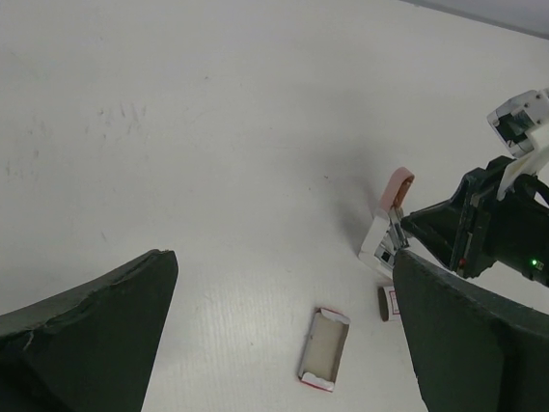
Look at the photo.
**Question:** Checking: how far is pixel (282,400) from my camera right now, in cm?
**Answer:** 36.8cm

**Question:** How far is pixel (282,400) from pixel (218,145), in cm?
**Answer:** 26.9cm

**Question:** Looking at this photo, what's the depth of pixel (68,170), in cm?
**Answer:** 34.9cm

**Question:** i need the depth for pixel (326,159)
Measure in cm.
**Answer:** 45.7cm

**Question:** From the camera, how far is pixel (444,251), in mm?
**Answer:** 362mm

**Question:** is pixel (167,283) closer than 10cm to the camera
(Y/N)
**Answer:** N

